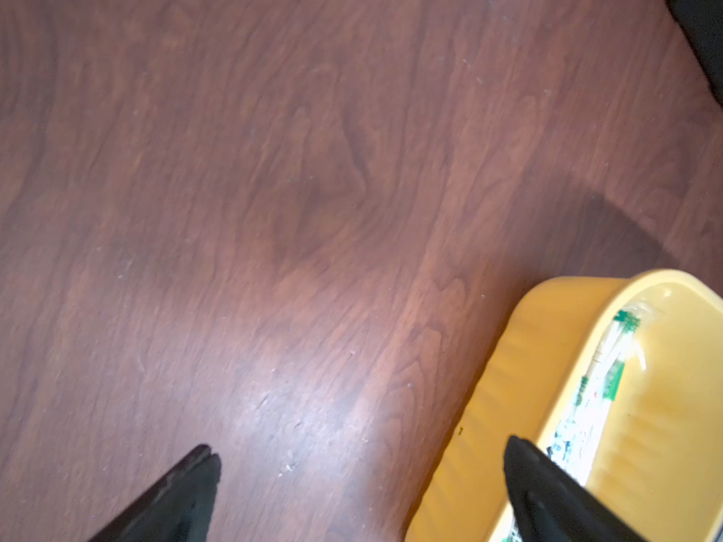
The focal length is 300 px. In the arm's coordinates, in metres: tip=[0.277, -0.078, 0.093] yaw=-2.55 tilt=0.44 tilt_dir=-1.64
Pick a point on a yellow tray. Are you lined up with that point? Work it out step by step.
Yellow tray: at (689, 414)
Where the gripper would land: (328, 351)
Error right in the image ≈ 0.239 m
Error up in the image ≈ -0.053 m
Image right, in the arm's axes = (cos(yaw), sin(yaw)) = (cos(-2.55), sin(-2.55)) = (-0.830, -0.558)
Image up, in the arm's axes = (-sin(yaw), cos(yaw)) = (0.558, -0.830)
Move = error right * image right + error up * image up = 0.239 * (-0.830, -0.558) + (-0.053) * (0.558, -0.830) = (-0.228, -0.089) m
New position = tip + move = (0.277, -0.078) + (-0.228, -0.089) = (0.049, -0.167) m
Length of the move = sqrt((-0.228)^2 + (-0.089)^2) = 0.245 m
Lined up (within 0.02 m)? 0.245 >= 0.02, so no
